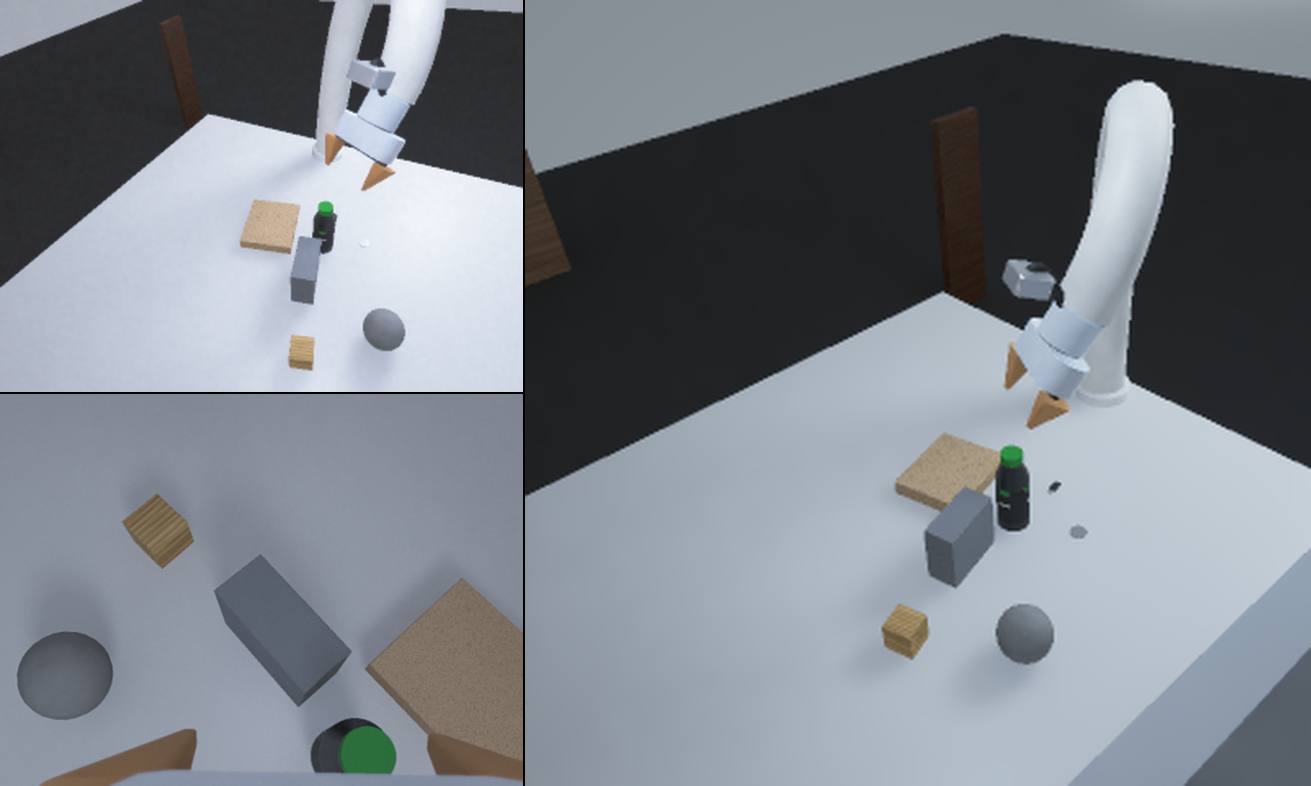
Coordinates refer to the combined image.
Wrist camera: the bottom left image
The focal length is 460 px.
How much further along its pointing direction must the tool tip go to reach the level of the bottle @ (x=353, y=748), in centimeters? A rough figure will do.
9 cm
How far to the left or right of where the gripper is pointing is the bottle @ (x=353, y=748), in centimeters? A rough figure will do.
3 cm right
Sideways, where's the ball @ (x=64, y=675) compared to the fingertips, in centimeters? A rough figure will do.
16 cm left
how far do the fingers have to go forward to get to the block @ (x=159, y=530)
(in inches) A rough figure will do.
10 in
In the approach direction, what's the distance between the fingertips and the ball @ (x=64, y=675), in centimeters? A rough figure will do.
16 cm
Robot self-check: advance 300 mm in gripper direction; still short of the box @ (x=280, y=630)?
No
